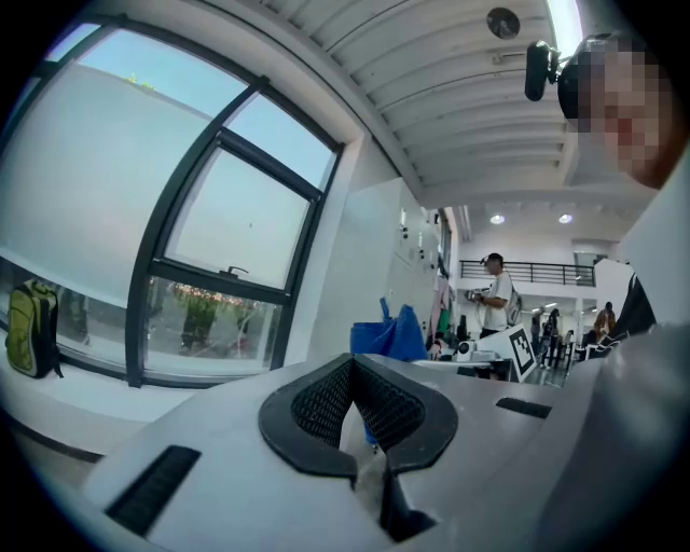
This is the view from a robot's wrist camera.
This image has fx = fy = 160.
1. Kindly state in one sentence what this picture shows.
The picture shows a wide-angle view from a gripper inside a bright, white-walled room with large windows and several people in the background.
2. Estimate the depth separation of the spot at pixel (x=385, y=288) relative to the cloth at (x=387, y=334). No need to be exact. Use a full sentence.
With the cloth at (x=387, y=334) set to zero depth, the spot at pixel (x=385, y=288) sits at 57 centimetres.
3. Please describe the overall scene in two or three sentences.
The photograph shows a bright indoor space with white walls, a ribbed white ceiling and large dark-framed windows, seen through a wide-angle lens. A black and grey gripper occupies the foreground, with a green backpack by the window and a blue item near the centre. Several people are visible in the background, below and near a railed upper level.
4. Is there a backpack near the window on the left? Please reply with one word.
Yes
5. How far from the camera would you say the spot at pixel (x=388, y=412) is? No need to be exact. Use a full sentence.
In this image, the depth of the spot at pixel (x=388, y=412) is roughly 7 centimetres.
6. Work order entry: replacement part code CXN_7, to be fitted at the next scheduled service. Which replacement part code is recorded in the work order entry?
Part code CXN_7
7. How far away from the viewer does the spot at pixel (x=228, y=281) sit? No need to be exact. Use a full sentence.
From the viewpoint of this photo, the spot at pixel (x=228, y=281) is 83 centimetres away.
